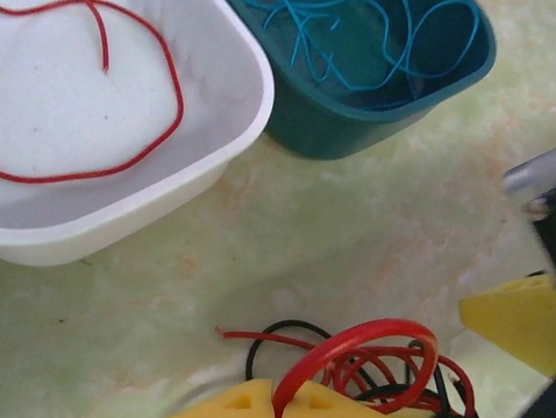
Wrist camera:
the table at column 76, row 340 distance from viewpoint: 0.21 metres
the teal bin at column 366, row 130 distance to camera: 0.25 metres
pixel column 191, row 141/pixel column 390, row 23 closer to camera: pixel column 191, row 141
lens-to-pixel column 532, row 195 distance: 0.12 metres
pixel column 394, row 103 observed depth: 0.33 metres
